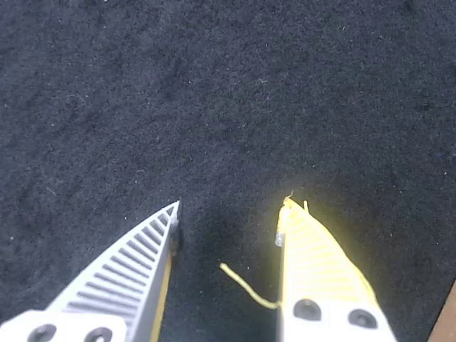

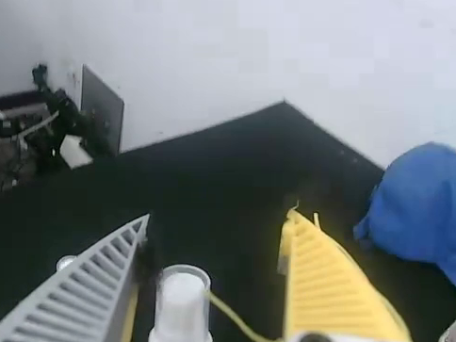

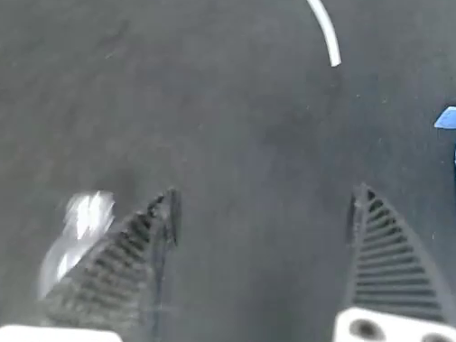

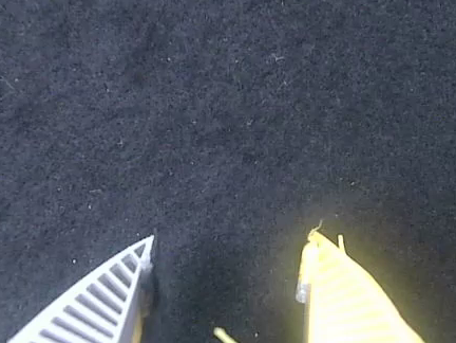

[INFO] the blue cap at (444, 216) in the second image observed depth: 54cm
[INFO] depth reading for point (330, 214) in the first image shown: 16cm
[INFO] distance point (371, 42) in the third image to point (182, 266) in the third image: 18cm
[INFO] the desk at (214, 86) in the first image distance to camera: 17cm
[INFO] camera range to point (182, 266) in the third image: 23cm
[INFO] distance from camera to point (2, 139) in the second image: 168cm
